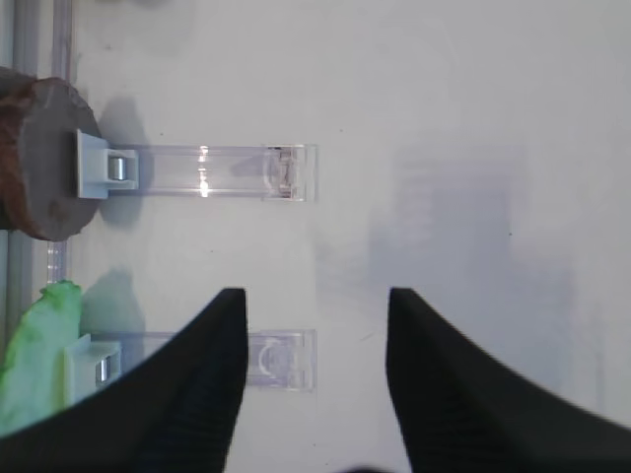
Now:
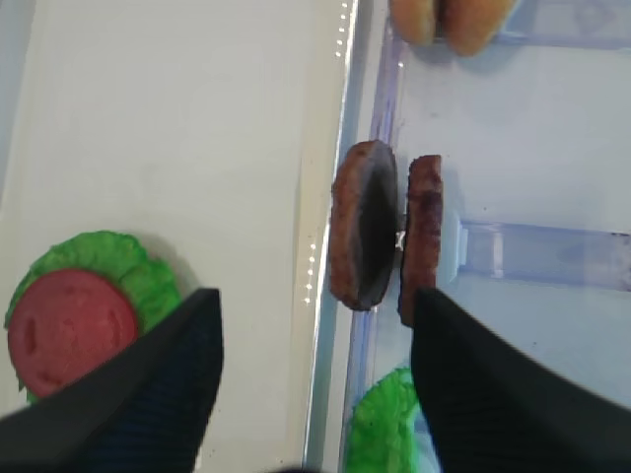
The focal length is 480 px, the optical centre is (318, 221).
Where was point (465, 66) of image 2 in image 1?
out of view
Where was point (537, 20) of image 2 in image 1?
out of view
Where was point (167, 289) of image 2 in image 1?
out of view
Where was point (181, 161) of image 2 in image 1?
out of view
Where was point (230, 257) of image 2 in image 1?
out of view
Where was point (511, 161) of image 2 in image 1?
[180, 88]
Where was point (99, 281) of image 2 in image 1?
out of view
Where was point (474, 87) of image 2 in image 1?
[144, 19]
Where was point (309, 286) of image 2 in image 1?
out of view
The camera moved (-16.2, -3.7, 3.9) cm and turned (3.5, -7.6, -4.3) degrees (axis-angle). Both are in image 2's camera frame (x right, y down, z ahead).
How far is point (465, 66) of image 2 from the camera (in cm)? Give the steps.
Same point in image 1: out of view, so can't triangulate
Depth ≈ 30.9 cm
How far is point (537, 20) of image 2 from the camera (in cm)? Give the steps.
Same point in image 1: out of view, so can't triangulate
Depth ≈ 30.5 cm
